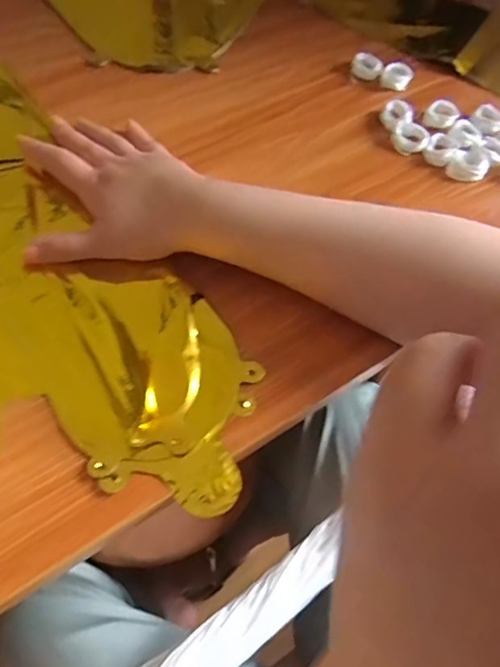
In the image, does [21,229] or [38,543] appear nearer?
[38,543]

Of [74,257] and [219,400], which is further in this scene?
[74,257]

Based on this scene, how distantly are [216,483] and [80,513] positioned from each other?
80 millimetres

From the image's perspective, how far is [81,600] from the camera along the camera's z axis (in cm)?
48.7

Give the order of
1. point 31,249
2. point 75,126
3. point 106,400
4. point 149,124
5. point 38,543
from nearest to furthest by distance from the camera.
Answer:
point 38,543
point 106,400
point 31,249
point 75,126
point 149,124

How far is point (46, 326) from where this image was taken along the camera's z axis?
0.351 metres

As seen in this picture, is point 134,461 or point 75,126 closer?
point 134,461

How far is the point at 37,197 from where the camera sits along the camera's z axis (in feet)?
1.321

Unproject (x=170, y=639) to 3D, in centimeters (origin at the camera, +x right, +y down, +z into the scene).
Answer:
(-7.7, 29.5, 49.8)

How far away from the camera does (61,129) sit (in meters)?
0.423

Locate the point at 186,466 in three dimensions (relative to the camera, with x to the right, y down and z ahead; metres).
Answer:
(-0.038, 0.080, 0.312)

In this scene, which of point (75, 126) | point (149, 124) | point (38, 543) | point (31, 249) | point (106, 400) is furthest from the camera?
point (149, 124)

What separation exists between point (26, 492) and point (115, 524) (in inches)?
2.20

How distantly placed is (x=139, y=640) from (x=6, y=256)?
1.177 ft

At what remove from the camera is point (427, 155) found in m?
0.455

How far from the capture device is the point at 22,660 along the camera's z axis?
43.6cm

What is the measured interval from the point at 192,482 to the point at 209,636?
205 millimetres

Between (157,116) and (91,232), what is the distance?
0.172 metres

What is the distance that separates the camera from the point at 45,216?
15.43 inches

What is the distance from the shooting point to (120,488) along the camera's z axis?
0.996 ft

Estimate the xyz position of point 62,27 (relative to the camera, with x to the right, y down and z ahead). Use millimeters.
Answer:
(-178, -291, 492)

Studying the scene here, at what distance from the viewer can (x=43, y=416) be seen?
321 millimetres

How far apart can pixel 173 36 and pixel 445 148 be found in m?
0.281
